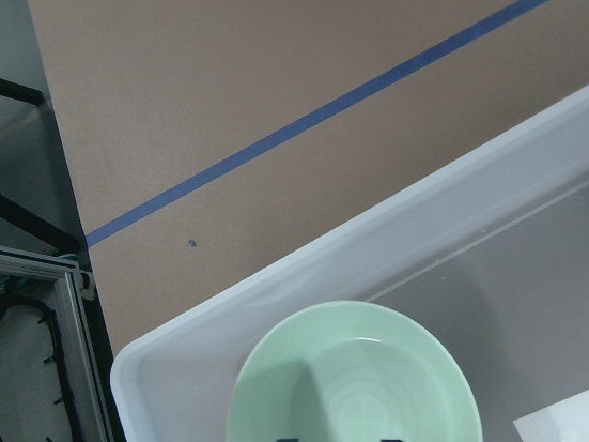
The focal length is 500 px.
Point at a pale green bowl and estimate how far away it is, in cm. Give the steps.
Pixel: (345, 375)
Endpoints: (238, 378), (464, 378)
Apparent span = 464 - 238 = 226 px
Physical span: about 11.2 cm
Distance from the camera = focal length * physical span / apparent span = 500 * 11.2 / 226 = 24.8 cm
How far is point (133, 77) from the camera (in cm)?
38.6
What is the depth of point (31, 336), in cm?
115.3
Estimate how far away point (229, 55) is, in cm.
36.4
